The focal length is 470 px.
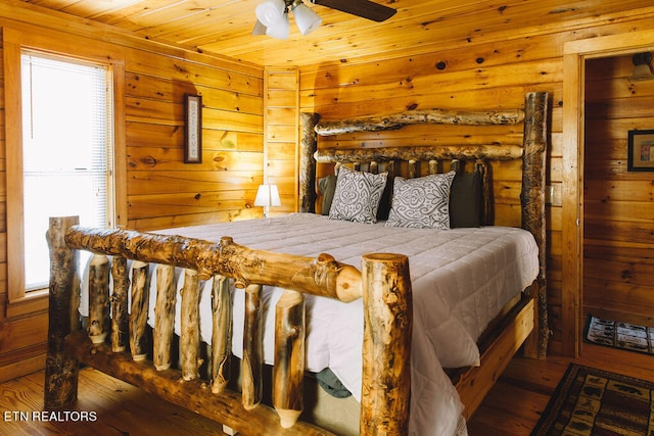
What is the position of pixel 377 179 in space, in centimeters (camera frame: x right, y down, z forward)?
(37, -28, 339)

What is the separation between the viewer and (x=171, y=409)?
2303 millimetres

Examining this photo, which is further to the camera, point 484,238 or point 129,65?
point 129,65

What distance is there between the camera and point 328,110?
13.5 ft

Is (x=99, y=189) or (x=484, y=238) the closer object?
(x=484, y=238)

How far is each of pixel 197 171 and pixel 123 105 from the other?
78 cm

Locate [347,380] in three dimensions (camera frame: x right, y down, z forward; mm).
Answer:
(61, 476, 1363)

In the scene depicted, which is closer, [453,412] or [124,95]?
[453,412]

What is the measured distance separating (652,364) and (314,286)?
107 inches

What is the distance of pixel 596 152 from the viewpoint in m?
3.88

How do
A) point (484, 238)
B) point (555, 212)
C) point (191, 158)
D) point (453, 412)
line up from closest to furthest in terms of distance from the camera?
point (453, 412)
point (484, 238)
point (555, 212)
point (191, 158)

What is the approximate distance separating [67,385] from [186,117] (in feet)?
6.84

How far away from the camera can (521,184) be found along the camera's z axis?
124 inches

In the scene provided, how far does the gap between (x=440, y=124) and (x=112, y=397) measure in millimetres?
2758

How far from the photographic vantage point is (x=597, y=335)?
345 cm

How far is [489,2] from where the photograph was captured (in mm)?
2672

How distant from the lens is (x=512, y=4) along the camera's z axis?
270 cm

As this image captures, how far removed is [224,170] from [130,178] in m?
0.90

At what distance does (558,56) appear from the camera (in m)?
3.02

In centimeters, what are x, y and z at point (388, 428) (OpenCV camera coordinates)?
(16, 55, 122)

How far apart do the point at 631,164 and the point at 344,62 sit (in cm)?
246

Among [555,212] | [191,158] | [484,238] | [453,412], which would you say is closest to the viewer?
[453,412]

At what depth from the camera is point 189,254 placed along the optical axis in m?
1.67
